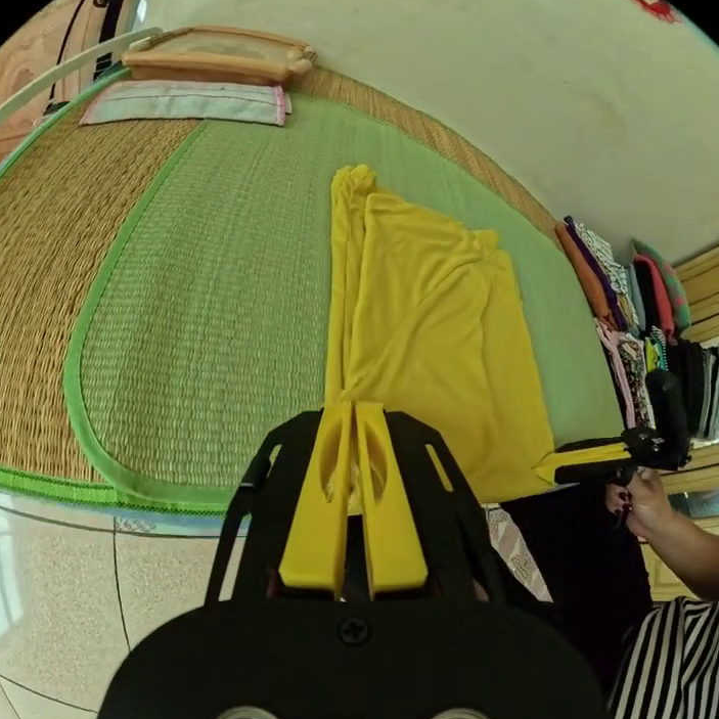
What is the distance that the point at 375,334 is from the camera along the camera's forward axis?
480mm

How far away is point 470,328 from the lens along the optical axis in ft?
1.977

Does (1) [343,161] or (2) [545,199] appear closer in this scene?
(1) [343,161]

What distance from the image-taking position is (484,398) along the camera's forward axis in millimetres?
538

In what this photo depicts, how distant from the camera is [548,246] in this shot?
1.289 meters

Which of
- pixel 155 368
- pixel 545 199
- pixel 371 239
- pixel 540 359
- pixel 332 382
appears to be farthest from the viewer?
pixel 545 199

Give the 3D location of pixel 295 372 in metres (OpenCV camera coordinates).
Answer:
(-0.093, 0.018, 0.412)

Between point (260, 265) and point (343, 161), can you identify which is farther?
point (343, 161)

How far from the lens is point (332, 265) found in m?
0.525

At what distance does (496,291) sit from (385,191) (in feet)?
1.254

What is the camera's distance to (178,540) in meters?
0.907

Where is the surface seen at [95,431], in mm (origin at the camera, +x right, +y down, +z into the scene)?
(-313, 68, 247)

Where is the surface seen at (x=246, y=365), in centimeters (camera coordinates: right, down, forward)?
(-15.5, 0.5, 38.3)

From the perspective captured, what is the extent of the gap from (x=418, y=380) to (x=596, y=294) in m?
1.560

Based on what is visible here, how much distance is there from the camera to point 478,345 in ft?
1.948

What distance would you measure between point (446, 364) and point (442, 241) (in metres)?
0.344

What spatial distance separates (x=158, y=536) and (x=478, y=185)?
2.001m

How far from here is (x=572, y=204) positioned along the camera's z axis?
156.1cm

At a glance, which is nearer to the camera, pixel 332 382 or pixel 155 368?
pixel 155 368

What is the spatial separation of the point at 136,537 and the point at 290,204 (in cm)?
132.5

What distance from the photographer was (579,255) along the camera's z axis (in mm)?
1410

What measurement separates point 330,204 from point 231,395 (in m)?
0.470

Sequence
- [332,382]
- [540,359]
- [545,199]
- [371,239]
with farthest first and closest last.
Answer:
[545,199]
[540,359]
[371,239]
[332,382]
